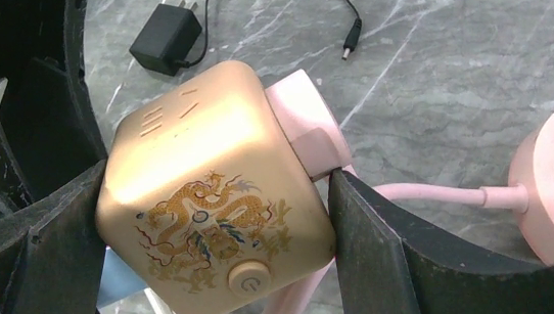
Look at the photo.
Q: point x=288, y=164 vs point x=72, y=174, which is further away
Use a full sentence.
A: Ranking point x=288, y=164 and point x=72, y=174 by depth, the farther comes out as point x=72, y=174.
Q: Could you tell me how far apart point x=496, y=192 and point x=231, y=192 really are, in metres? Use a full sentence.
A: The segment joining point x=496, y=192 and point x=231, y=192 has a length of 0.171 metres.
Q: Estimate depth: point x=496, y=192. Answer in metres. Use a full sentence.
A: The camera depth at point x=496, y=192 is 0.235 metres.
Q: I want the one farther from the camera, point x=118, y=83 or point x=231, y=192. Use a full sentence.
A: Between point x=231, y=192 and point x=118, y=83, the one that lies farther from the camera is point x=118, y=83.
Q: Is point x=363, y=260 in excess of 0.05 metres from the lens? Yes or no?
A: Yes
Q: How much distance separates the camera from point x=277, y=122, in metres? Use a full sentence.
A: Seen from the camera, point x=277, y=122 lies at a depth of 0.126 metres.
Q: Could you work out the distance between point x=288, y=164 and point x=277, y=122, in metres? Use a full sentence.
A: Point x=288, y=164 and point x=277, y=122 sit about 0.015 metres from each other.
